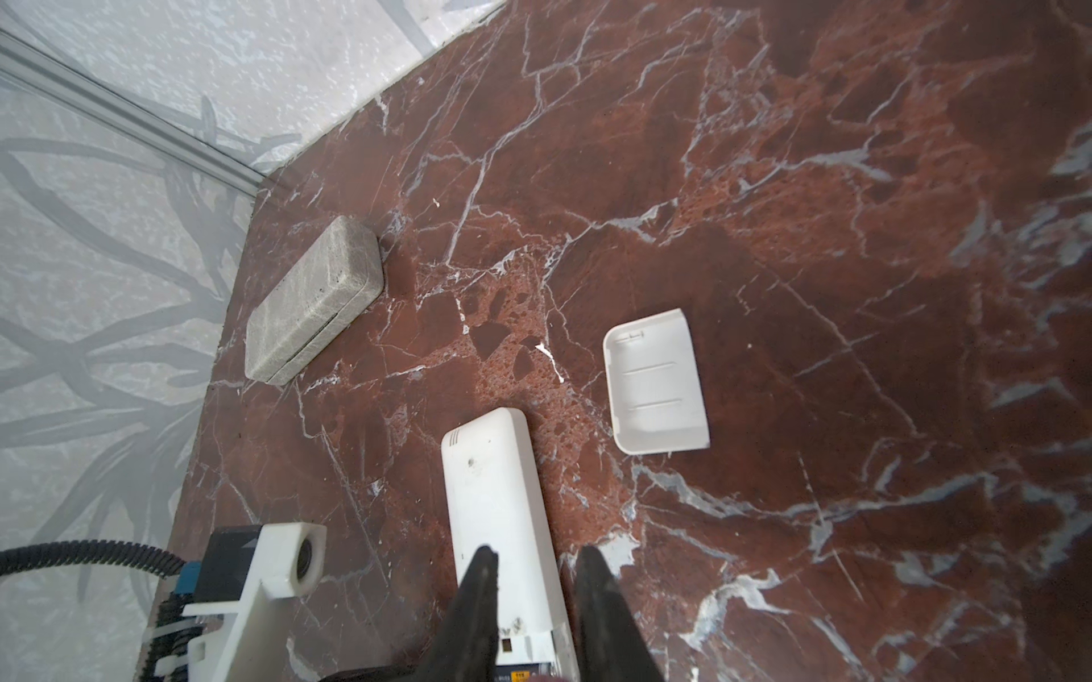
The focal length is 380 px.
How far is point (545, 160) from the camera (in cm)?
24.7
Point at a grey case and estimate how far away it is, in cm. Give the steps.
Location: (314, 302)
Endpoints: (249, 379), (375, 235)
Size in the image = √((375 - 249)² + (379 - 235)²) = 191 px
Physical size ≈ 16.8 cm
Distance = focal length · physical size / size in the image = 380 · 16.8 / 191 = 33.4 cm
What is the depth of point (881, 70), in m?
0.154
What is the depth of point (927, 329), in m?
0.129
